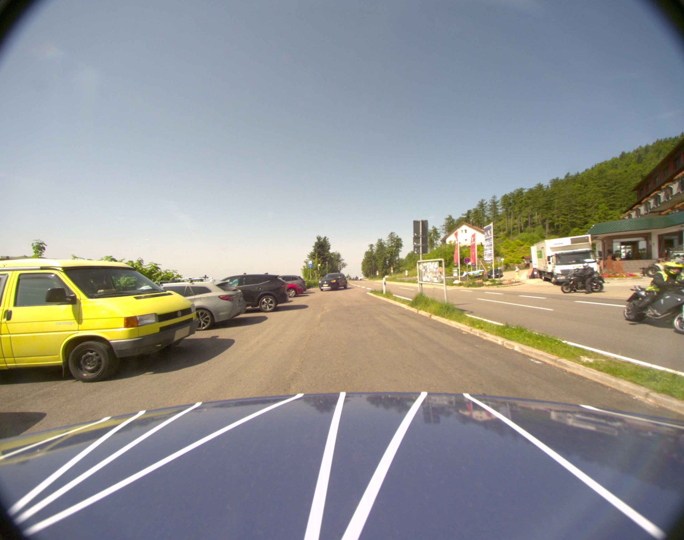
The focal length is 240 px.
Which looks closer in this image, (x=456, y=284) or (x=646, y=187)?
(x=456, y=284)

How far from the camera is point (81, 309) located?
363cm

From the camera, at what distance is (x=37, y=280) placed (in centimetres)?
372

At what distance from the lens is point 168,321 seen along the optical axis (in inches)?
171

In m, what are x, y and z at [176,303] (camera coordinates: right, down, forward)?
(-3.63, 0.66, 5.21)

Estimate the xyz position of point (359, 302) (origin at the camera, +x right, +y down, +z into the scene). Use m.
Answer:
(0.92, 1.66, 13.39)

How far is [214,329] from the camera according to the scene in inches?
297

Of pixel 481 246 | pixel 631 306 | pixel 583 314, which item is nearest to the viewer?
pixel 631 306

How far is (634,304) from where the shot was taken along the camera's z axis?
6.33m

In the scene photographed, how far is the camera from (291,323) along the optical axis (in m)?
8.00

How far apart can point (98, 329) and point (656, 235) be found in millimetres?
42551

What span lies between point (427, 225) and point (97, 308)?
9063 millimetres

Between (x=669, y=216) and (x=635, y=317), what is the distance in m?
29.9

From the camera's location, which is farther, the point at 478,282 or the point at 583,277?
the point at 478,282

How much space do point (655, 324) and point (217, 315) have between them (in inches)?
440

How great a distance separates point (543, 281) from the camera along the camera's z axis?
75.0ft

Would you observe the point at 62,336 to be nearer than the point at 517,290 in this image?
Yes

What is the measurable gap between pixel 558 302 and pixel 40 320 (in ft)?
55.5

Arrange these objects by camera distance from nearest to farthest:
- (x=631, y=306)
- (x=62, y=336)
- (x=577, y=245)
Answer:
(x=62, y=336) < (x=631, y=306) < (x=577, y=245)

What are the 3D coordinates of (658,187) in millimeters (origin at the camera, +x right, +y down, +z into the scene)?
(39607, -10639, 30164)

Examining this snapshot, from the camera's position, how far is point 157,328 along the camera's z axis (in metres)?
4.14

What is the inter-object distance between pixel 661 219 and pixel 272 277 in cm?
3711

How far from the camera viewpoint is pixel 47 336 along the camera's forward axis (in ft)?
11.7
